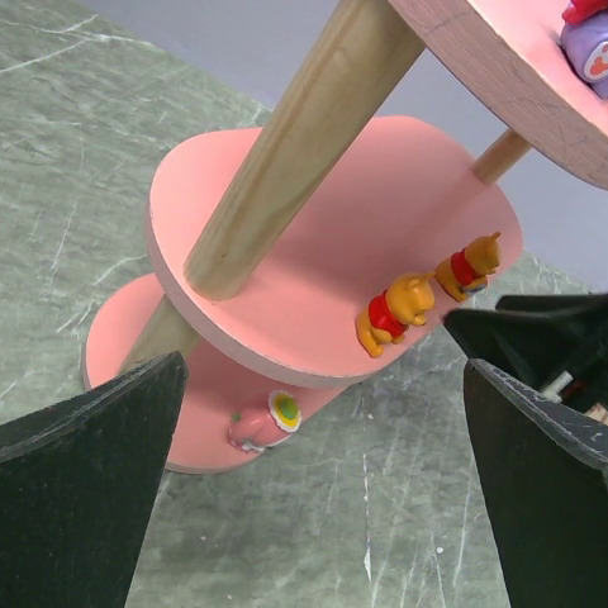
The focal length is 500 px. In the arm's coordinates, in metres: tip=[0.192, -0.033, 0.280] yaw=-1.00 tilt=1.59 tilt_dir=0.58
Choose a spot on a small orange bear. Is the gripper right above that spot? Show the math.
Small orange bear: at (400, 307)
Spot straight below the gripper: (101, 555)
Gap right in the image ≈ 0.070 m
Gap up in the image ≈ 0.085 m
Image right, in the arm's axes = (cos(yaw), sin(yaw)) = (cos(-1.00), sin(-1.00)) = (0.540, -0.841)
Image up, in the arm's axes = (-sin(yaw), cos(yaw)) = (0.841, 0.540)
Move = gap right · image right + gap up · image up = 0.070 · (0.540, -0.841) + 0.085 · (0.841, 0.540) = (0.109, -0.013) m
Target = tip + move = (0.192, -0.033) + (0.109, -0.013) = (0.301, -0.046) m
Length of the move = √(0.109² + (-0.013)²) = 0.110 m
Lined up (within 0.02 m)? 0.110 ≥ 0.02, so no
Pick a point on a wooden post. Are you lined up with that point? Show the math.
Wooden post: at (511, 146)
Spot straight below the gripper: (101, 555)
Gap right in the image ≈ 0.215 m
Gap up in the image ≈ 0.349 m
Image right, in the arm's axes = (cos(yaw), sin(yaw)) = (cos(-1.00), sin(-1.00)) = (0.540, -0.841)
Image up, in the arm's axes = (-sin(yaw), cos(yaw)) = (0.841, 0.540)
Move = gap right · image right + gap up · image up = 0.215 · (0.540, -0.841) + 0.349 · (0.841, 0.540) = (0.410, 0.008) m
Target = tip + move = (0.192, -0.033) + (0.410, 0.008) = (0.602, -0.025) m
Length of the move = √(0.410² + 0.008²) = 0.410 m
Lined up (within 0.02 m)? 0.410 ≥ 0.02, so no
